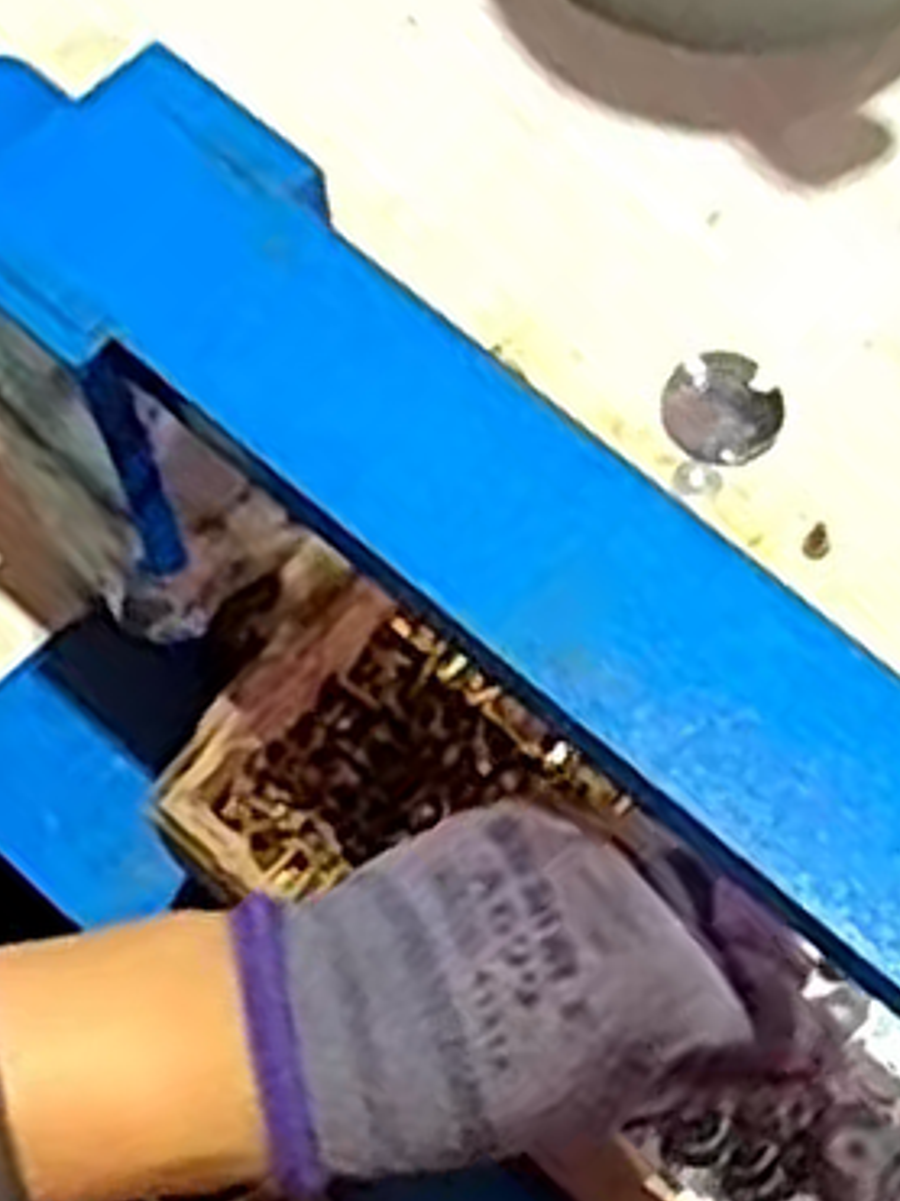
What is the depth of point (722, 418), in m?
0.614
